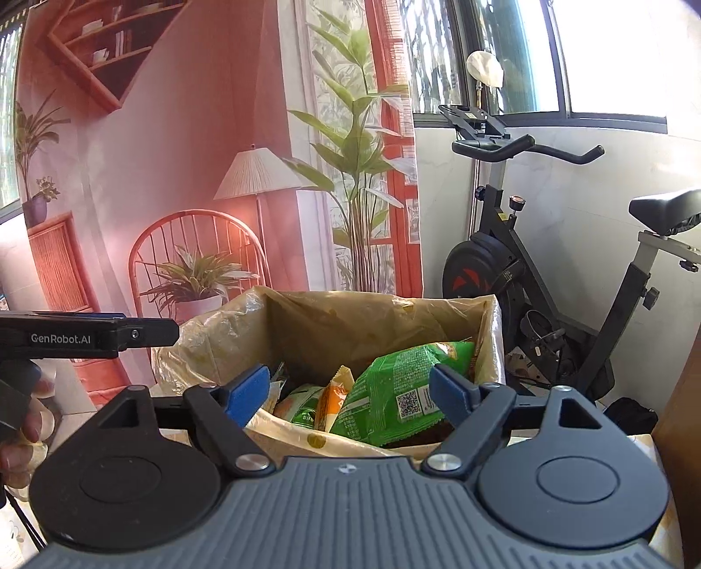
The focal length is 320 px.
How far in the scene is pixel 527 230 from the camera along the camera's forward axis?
3.663ft

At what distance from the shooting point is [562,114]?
885 millimetres

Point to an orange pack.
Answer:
(333, 398)

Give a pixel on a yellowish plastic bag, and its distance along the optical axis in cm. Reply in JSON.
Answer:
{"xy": [210, 342], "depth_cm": 30.8}

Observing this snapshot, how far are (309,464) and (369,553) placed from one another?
24 millimetres

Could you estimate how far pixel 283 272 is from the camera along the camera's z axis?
2.886 ft

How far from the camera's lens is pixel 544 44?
2.817ft

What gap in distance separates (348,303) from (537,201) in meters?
1.051

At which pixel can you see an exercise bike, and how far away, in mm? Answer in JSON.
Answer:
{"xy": [526, 280], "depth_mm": 883}

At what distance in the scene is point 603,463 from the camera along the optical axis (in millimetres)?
44

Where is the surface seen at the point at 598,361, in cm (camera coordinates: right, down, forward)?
(65.9, 18.7, 66.0)

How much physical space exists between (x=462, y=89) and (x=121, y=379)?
1.777m

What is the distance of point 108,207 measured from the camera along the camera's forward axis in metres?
0.648

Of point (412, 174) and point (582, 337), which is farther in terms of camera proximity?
point (412, 174)

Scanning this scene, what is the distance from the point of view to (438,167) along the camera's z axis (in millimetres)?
1217

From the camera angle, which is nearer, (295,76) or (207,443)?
(207,443)

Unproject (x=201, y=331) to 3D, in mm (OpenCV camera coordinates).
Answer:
(-145, 42, 302)

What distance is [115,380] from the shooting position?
78.4 cm

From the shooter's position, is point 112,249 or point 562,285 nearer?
point 112,249

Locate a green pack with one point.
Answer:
(394, 394)

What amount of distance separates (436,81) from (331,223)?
1000 millimetres
